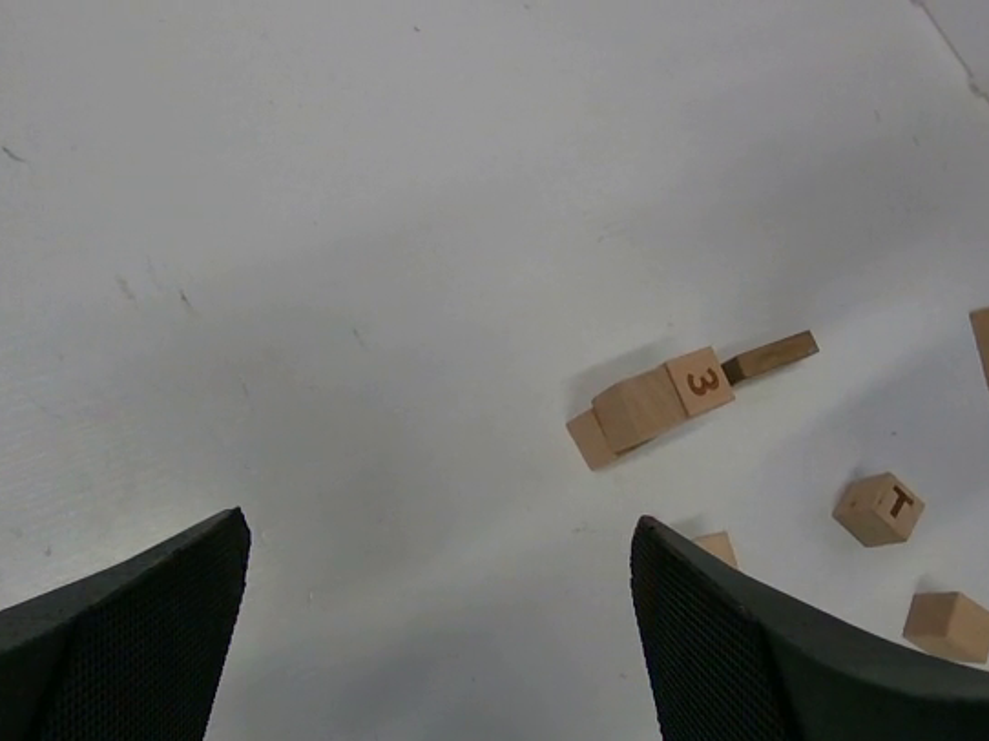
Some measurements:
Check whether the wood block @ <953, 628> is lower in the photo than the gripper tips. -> Yep.
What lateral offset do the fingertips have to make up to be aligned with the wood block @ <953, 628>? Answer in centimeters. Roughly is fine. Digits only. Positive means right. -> 28
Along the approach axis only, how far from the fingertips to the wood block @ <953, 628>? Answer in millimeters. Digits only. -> 93
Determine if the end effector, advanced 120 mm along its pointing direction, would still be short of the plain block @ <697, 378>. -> Yep.
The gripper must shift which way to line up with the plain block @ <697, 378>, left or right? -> right
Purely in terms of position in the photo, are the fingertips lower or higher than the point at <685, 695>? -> Higher.
